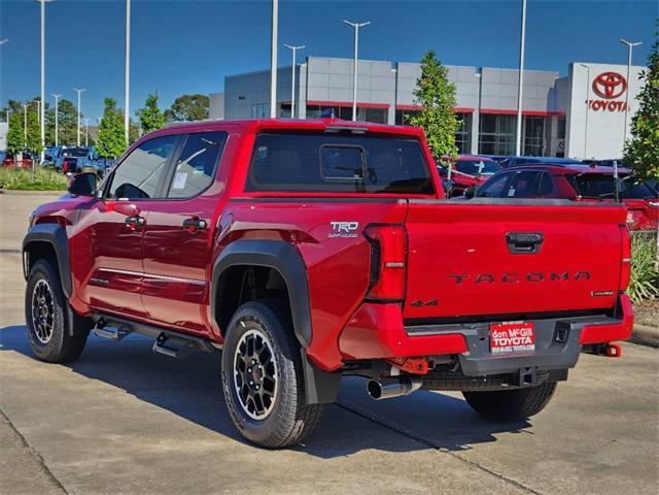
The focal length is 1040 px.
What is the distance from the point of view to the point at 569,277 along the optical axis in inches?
231

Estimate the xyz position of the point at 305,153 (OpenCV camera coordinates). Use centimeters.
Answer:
(-16, -64, 707)

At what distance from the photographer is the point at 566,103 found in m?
74.2

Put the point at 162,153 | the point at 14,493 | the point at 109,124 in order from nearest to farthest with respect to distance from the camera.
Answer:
the point at 14,493 → the point at 162,153 → the point at 109,124

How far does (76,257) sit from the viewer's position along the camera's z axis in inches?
325

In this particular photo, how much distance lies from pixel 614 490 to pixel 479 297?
124 cm

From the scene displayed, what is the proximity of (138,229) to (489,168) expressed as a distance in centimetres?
2669

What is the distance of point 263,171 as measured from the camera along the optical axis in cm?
689

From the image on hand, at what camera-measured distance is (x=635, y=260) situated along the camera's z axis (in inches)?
483

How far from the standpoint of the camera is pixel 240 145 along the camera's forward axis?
6828 millimetres

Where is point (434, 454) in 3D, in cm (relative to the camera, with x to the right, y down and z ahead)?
(61, 121, 612)

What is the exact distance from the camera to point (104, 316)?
26.5ft

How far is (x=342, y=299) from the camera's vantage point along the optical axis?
5449 millimetres

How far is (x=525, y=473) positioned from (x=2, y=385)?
4.10m

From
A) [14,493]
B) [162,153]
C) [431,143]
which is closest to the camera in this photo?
[14,493]

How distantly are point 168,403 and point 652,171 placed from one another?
25.1 ft

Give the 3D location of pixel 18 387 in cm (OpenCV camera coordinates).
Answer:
(-232, 104, 777)

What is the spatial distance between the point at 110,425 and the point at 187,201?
1.54 metres

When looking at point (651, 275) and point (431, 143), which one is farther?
point (431, 143)

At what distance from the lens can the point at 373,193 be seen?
7.26 m

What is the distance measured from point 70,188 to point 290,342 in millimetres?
3167

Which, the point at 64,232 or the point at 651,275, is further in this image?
the point at 651,275

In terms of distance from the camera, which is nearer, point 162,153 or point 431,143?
point 162,153
